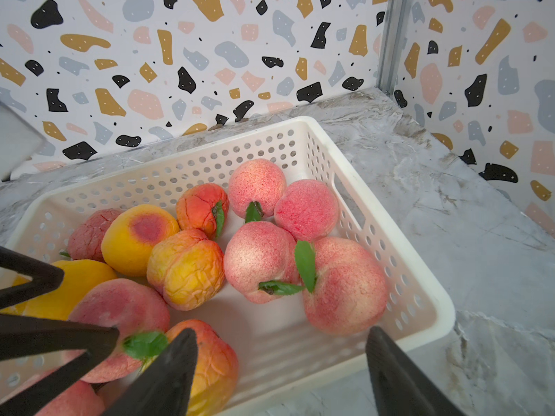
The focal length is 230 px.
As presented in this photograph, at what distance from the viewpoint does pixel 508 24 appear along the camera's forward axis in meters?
0.280

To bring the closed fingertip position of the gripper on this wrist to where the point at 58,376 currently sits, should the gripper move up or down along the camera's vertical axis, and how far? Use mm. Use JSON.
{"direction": "down", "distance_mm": 29}

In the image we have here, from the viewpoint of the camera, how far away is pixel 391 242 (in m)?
0.177

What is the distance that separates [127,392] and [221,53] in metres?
0.482

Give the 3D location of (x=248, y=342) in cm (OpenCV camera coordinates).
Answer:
(-2.7, 11.8, 22.2)

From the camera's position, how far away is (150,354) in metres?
0.174

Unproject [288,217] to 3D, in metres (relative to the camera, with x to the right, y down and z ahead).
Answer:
(0.011, 0.009, 0.233)

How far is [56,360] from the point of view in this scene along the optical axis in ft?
0.737

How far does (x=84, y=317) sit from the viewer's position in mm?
171

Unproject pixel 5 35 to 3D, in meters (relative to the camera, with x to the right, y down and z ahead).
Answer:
(-0.412, -0.244, 0.360)

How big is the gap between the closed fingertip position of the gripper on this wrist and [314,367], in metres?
0.136

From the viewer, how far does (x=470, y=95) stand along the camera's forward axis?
0.349 meters

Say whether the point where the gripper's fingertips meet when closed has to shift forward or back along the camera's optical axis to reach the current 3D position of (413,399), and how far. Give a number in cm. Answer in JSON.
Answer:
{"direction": "back", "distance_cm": 3.2}

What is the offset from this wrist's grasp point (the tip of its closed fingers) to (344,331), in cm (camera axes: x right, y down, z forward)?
(4.9, 3.8, 8.3)

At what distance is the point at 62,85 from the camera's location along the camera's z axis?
41.6 cm

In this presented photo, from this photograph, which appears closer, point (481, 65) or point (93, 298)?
point (93, 298)

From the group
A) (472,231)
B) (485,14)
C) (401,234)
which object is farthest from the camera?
(485,14)

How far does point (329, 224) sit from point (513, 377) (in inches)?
6.99

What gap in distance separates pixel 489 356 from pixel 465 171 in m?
0.218

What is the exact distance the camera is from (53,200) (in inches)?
10.88

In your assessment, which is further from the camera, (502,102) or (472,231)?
(502,102)

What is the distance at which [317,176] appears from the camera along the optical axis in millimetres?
303

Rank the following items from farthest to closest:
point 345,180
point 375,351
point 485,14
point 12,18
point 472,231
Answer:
1. point 12,18
2. point 485,14
3. point 472,231
4. point 345,180
5. point 375,351

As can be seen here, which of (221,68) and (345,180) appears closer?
(345,180)

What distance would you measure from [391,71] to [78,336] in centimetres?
59.7

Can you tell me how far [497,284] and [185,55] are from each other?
0.535 metres

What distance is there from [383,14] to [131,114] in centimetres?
51.8
